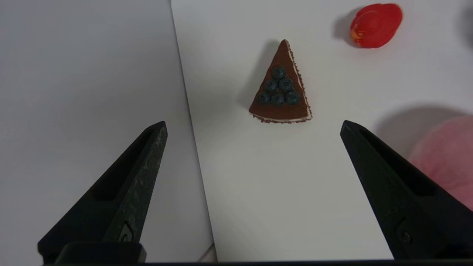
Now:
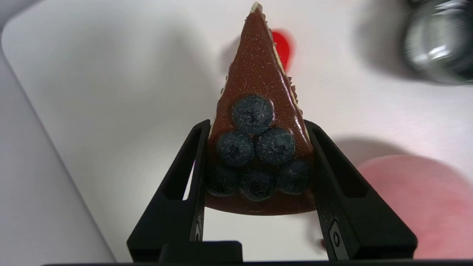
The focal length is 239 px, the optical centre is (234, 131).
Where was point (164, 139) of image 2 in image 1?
hidden
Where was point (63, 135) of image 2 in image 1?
[191, 68]
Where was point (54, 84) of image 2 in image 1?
[197, 28]
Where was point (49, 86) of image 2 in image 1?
[193, 29]
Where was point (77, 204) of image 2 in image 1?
[187, 123]
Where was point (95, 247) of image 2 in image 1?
[191, 160]
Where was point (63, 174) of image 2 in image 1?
[183, 97]
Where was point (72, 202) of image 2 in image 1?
[185, 120]
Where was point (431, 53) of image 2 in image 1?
out of view
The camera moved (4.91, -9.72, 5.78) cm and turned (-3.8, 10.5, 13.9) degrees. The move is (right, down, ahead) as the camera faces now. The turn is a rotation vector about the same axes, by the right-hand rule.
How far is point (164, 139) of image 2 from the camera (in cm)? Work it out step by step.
Match in image 1: hidden, so can't triangulate
Depth ≈ 26.0 cm
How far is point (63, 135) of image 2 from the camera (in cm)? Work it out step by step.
Match in image 1: (191, 68)
Lens distortion: small
Without the rotation = (191, 68) rotated by (3.8, -10.5, -13.9) degrees = (125, 65)
Parallax in y = 65 − 135 = -70 px
Pixels from centre = 65 − 131 = -66 px
Depth = (focal length × move down − pixels from centre × move ahead) ÷ parallax = (239 × (-9.72) − (-66) × 5.78) ÷ (-70) = (-2323.08 − (-381.48)) ÷ (-70) = -1941.6 ÷ (-70) = 27.7 cm
